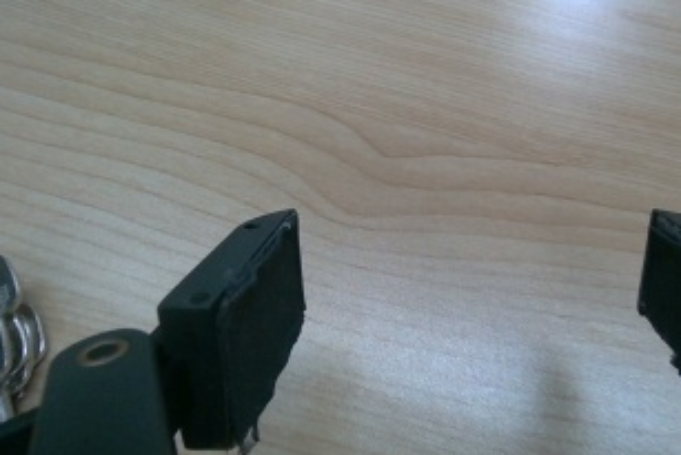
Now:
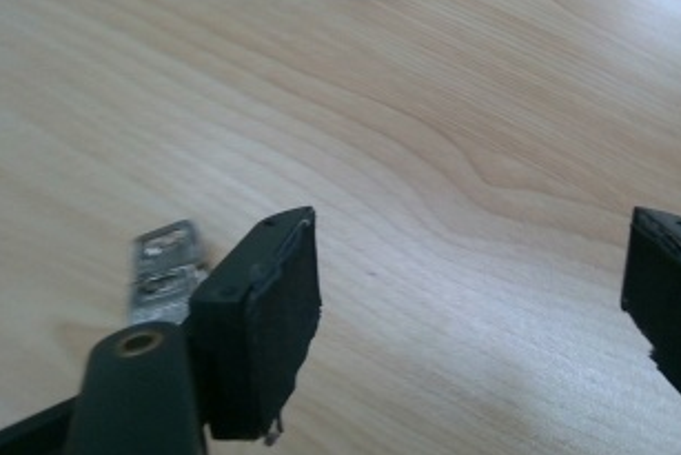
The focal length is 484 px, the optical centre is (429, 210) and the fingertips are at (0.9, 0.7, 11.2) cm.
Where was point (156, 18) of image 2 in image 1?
out of view
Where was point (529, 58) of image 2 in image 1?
[412, 28]
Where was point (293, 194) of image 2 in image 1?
[148, 205]
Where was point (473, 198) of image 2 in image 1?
[371, 174]
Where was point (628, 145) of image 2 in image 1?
[534, 94]
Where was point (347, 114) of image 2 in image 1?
[211, 110]
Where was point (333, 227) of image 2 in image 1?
[200, 234]
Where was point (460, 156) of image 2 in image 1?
[350, 133]
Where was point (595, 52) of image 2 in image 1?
[482, 14]
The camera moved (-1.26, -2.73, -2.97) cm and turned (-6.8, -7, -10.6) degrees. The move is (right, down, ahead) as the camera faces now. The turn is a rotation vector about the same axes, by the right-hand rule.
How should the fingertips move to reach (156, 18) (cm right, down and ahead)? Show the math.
In image 1: out of view, so can't triangulate
Depth ≈ 22.4 cm
Right of the camera ≈ -12.8 cm
Down from the camera ≈ -9.0 cm
Offset = (right, down, depth) − fingertips = (-12.8, -9.0, 22.4) − (0.9, 0.7, 11.2) = (-13.7, -9.7, 11.2) cm
Between the fingers? no
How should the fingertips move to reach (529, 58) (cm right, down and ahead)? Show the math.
In image 1: (412, 28)
Lens distortion: small
Corrected for the turn = (412, 28) rotated by (6.8, 7, 10.6) degrees = (513, -37)
Parallax in y = -37 − 58 = -95 px
Pixels from centre = -37 − 210 = -247 px
Depth = (focal length × move down − pixels from centre × move ahead) / parallax = (484 × (-2.73) − (-247) × (-2.97)) / (-95) = (-1321.32 − 733.59) / (-95) = -2054.91 / (-95) = 21.6 cm
Right of the camera = (x − centre x) × depth / focal length = (529 − 429) × 21.6 / 484 = 4.5 cm
Down from the camera = (y − centre y) × depth / focal length = (58 − 210) × 21.6 / 484 = -6.8 cm
Offset = (right, down, depth) − fingertips = (4.5, -6.8, 21.6) − (0.9, 0.7, 11.2) = (3.6, -7.5, 10.4) cm
Between the fingers? no
